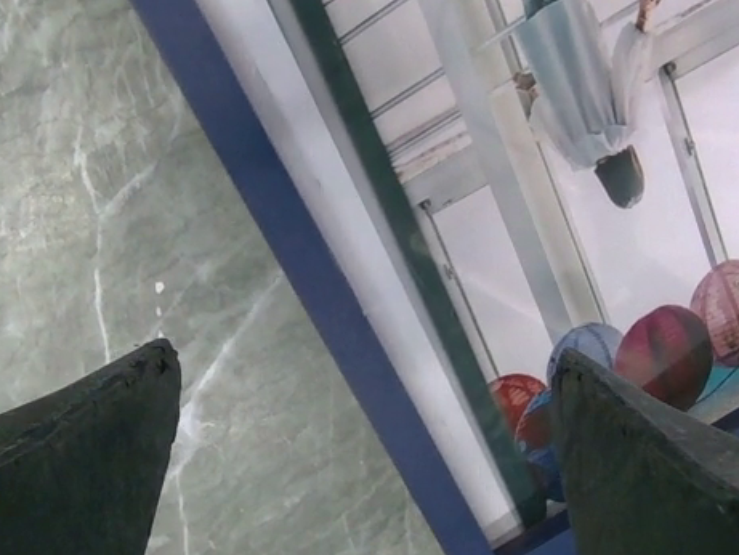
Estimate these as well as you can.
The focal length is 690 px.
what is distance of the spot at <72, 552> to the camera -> The spot at <72, 552> lies at roughly 10.1 cm from the camera.
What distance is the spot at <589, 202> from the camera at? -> The spot at <589, 202> appears at a camera distance of 32.5 cm.
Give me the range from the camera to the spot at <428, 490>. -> The camera is separated from the spot at <428, 490> by 31.7 cm.
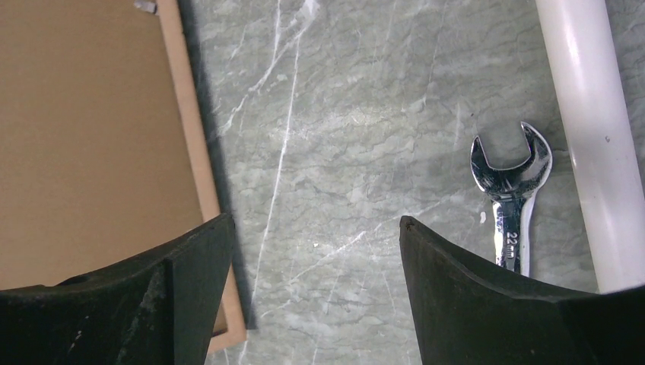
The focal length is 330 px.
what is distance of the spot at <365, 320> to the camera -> The spot at <365, 320> lies at roughly 27.0 cm from the camera.
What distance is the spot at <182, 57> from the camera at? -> The spot at <182, 57> appears at a camera distance of 28.6 cm.
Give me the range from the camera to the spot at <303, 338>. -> The camera is separated from the spot at <303, 338> by 30.4 cm.
